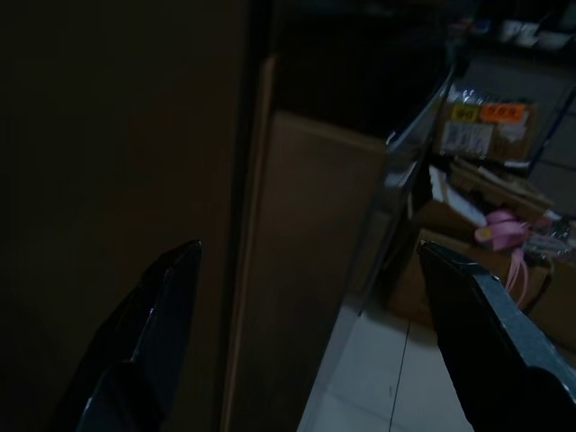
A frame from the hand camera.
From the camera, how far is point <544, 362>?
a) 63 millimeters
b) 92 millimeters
a) 63 millimeters
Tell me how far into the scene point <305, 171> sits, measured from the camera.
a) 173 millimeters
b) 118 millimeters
a) 173 millimeters
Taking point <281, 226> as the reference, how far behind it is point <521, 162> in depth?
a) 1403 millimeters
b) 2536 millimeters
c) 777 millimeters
c) 777 millimeters
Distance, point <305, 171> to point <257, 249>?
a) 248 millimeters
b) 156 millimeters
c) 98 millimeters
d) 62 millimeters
d) 62 millimeters
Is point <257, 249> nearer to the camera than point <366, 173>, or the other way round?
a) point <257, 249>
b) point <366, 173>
b) point <366, 173>
